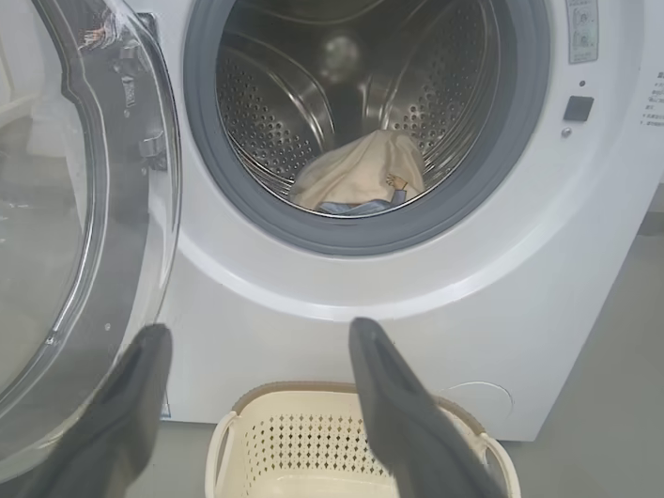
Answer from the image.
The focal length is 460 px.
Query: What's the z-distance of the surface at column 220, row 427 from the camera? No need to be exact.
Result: About 18 inches.
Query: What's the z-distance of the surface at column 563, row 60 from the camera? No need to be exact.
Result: About 16 inches.
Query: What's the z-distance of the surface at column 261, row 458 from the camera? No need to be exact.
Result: About 21 inches.
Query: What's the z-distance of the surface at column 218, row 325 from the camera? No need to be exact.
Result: About 20 inches.
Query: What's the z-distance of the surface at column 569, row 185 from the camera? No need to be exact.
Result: About 18 inches.
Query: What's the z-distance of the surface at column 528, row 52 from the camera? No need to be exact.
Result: About 16 inches.
